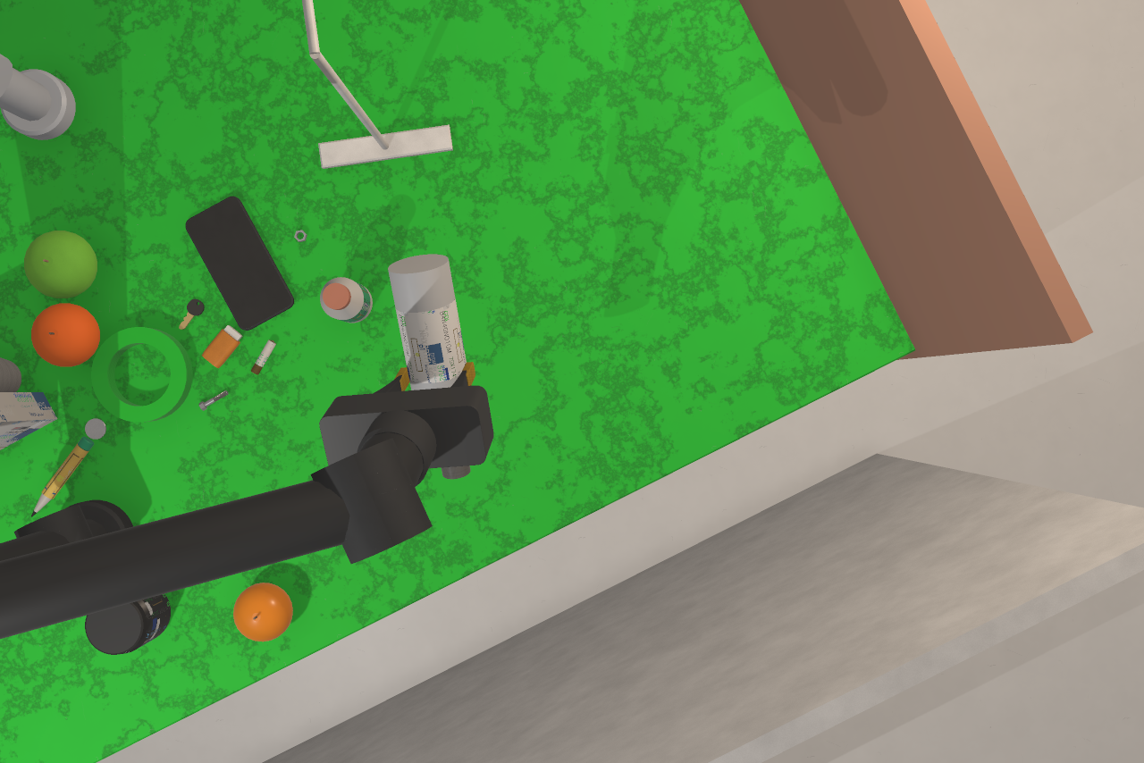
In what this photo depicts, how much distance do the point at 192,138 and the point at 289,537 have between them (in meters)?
0.725

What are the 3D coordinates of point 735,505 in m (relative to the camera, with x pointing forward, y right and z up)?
(2.108, 0.278, -0.211)

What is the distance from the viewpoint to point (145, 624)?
1.415 m

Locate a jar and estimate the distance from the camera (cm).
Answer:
(128, 625), 140.7 cm

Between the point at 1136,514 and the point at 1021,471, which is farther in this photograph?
the point at 1021,471

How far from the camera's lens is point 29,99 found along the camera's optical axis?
4.654 ft

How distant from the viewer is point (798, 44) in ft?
4.486

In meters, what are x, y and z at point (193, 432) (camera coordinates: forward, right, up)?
(1.504, -0.460, -0.062)

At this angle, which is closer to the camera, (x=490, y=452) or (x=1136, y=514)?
(x=1136, y=514)

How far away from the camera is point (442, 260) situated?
121.5cm

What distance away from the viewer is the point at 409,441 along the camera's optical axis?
106.2 cm

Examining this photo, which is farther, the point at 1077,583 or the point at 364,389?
the point at 364,389

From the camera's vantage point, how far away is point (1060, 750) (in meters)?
2.105

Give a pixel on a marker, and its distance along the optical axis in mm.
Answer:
[63,473], 1488 mm

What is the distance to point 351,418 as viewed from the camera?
3.637 feet

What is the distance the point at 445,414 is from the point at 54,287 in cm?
61.6

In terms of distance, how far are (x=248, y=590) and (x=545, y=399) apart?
41.7 cm

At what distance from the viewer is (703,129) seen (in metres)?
1.507

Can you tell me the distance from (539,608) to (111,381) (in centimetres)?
88.2
